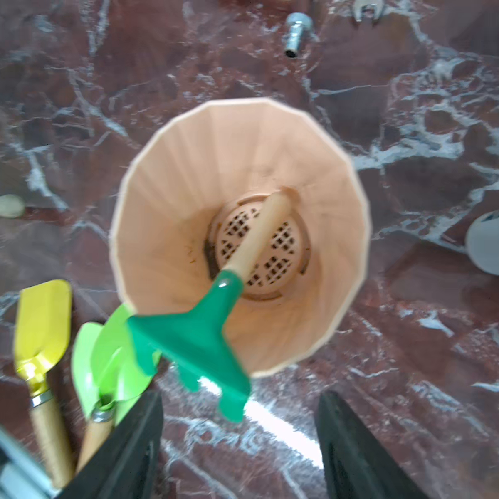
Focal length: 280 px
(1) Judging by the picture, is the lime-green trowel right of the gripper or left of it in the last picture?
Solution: left
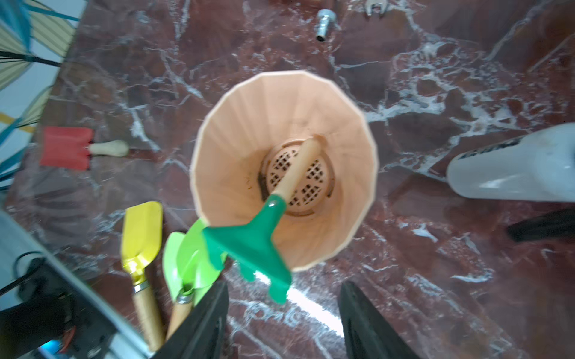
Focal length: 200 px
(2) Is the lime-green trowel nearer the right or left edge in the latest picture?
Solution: left
